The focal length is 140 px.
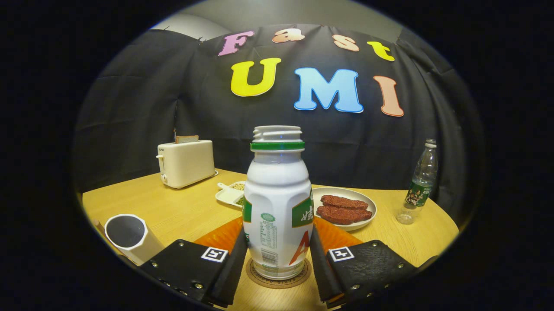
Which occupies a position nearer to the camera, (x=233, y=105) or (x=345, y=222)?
(x=345, y=222)

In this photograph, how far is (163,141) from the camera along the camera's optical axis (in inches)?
35.41

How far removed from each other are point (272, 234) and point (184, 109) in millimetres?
1274

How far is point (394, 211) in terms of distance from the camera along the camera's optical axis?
274 mm

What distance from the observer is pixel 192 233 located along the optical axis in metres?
0.205

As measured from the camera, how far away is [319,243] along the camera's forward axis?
0.287ft

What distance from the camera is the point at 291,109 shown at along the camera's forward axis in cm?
68.6

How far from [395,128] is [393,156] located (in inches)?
6.67

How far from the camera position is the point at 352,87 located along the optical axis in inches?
22.64

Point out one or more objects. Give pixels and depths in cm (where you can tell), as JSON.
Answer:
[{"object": "white cup", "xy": [130, 235]}, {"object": "table", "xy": [181, 207], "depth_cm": 30.0}, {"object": "round coaster", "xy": [279, 278]}, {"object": "bottle", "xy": [277, 203], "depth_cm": 8.7}]

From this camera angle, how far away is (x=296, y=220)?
0.092 meters

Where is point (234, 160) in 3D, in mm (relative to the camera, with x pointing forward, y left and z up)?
(824, 277, 7)

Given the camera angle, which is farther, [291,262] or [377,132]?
[377,132]

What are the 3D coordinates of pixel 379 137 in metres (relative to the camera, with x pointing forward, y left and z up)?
(0.579, -0.500, 0.138)

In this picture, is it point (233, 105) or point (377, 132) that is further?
point (233, 105)

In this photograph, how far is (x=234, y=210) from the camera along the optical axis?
32.6cm

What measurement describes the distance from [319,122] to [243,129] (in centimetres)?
42.1

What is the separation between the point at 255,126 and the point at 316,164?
16.01 inches
